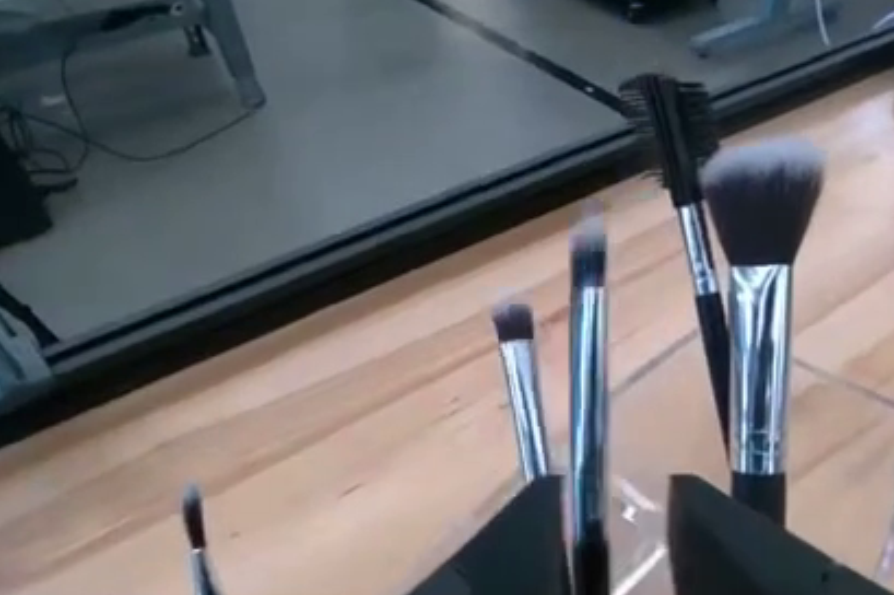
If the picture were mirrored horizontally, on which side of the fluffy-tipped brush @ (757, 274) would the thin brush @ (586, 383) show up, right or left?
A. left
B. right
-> B.
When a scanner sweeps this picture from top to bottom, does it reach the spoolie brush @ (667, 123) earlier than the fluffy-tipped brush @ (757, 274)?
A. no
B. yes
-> B.
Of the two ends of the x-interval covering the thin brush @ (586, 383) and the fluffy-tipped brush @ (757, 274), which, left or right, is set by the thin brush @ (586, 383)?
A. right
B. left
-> B.
